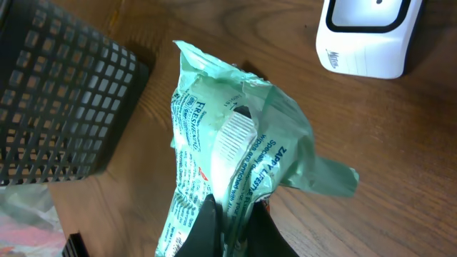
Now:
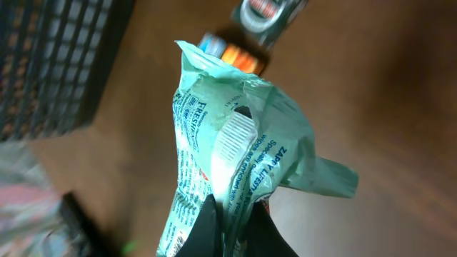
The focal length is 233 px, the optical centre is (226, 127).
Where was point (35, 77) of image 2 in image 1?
[67, 132]
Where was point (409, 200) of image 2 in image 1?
[339, 242]
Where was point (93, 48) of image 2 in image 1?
[114, 110]
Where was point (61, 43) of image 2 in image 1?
[90, 108]
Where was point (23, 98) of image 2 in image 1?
[54, 149]
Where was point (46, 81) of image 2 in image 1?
[74, 135]
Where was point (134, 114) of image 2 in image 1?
[139, 164]
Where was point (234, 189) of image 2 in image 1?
moved
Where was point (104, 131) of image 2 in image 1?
[114, 178]
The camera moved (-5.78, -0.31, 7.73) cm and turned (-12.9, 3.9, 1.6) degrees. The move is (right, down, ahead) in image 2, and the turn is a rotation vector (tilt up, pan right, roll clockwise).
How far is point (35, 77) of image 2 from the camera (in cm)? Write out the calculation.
Match in image 1: (67, 132)
Lens distortion: small
Without the rotation = (67, 132) rotated by (12.9, -3.9, -1.6) degrees = (39, 83)
Shift in y = 83 - 77 = 6 px, too small to triangulate
Depth: about 37.4 cm
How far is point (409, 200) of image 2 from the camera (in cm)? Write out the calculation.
Match in image 1: (339, 242)
Lens distortion: small
Without the rotation = (339, 242) rotated by (12.9, -3.9, -1.6) degrees = (314, 178)
Shift in x = 314 - 409 = -95 px
Pixels from centre = 314 - 226 = 88 px
Depth = (focal length * move right - pixels from centre * move ahead) / shift = (233 * (-5.78) - 88 * 7.73) / (-95) = (-1346.74 - 680.24) / (-95) = -2026.98 / (-95) = 21.3 cm
